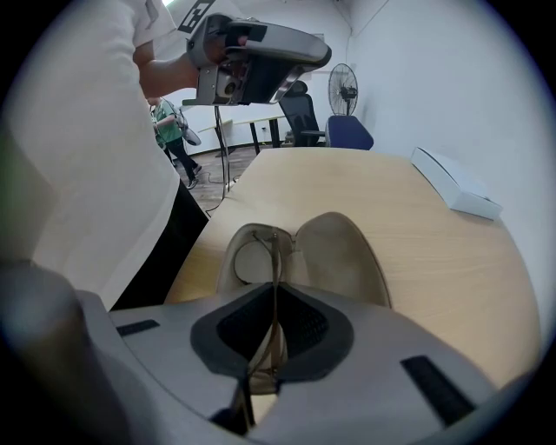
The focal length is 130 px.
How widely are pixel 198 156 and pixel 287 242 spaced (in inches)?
155.76

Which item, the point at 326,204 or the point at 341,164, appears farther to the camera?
the point at 341,164

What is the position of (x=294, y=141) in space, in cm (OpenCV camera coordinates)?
(16.6, -74.7, 114.9)

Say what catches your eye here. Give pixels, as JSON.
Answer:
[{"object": "open glasses case", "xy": [343, 251]}, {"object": "worktop", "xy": [434, 261]}]

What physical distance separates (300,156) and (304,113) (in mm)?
1130

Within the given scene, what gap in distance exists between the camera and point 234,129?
2.65m

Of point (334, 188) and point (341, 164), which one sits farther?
point (341, 164)

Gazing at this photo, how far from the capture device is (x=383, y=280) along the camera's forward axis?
13.4 centimetres

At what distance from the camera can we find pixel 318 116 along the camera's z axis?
2126 mm

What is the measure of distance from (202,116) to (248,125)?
112.0cm

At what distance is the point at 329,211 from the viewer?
22.5cm

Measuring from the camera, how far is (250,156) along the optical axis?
239.0cm

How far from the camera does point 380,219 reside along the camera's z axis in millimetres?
199

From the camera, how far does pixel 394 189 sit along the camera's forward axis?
0.25m

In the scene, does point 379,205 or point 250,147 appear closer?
point 379,205

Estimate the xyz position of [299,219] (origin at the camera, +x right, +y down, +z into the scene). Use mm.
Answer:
(37, 1, 221)

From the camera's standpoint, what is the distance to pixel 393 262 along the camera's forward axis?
0.15 meters

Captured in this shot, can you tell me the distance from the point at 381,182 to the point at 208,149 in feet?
12.55
